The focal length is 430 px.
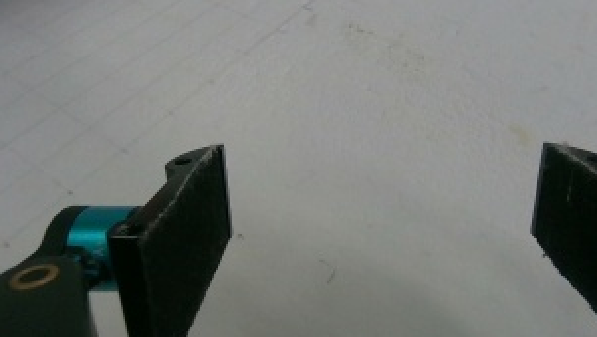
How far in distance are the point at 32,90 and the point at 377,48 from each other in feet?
0.506

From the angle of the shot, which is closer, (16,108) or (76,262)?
(76,262)

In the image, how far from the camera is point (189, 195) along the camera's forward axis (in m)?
0.084

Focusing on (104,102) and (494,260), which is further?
(104,102)

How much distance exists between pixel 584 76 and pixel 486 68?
4.6cm

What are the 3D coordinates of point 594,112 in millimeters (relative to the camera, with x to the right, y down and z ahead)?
(128, -24, 175)

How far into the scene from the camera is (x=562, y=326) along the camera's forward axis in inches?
4.83

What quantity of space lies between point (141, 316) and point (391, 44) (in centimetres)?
17.4

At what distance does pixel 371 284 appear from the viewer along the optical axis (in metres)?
0.134

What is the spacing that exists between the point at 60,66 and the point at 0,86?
0.080ft

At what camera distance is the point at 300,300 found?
0.132 m

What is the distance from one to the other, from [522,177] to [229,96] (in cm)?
12.3

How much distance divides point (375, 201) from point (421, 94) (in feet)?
0.199

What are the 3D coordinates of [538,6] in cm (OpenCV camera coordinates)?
(13.3, -8.9, 22.4)

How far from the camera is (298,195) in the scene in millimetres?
155

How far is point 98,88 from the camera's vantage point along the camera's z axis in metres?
0.193

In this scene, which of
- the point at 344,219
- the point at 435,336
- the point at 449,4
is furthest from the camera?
the point at 449,4

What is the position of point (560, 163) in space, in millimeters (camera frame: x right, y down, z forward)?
(56, -1, 87)

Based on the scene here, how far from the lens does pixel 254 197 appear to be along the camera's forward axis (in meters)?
0.155

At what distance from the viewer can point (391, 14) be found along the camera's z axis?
0.726ft

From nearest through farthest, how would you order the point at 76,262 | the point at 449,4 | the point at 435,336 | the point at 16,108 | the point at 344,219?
the point at 76,262 → the point at 435,336 → the point at 344,219 → the point at 16,108 → the point at 449,4

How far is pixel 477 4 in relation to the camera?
226 mm

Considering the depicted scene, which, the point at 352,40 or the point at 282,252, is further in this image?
the point at 352,40
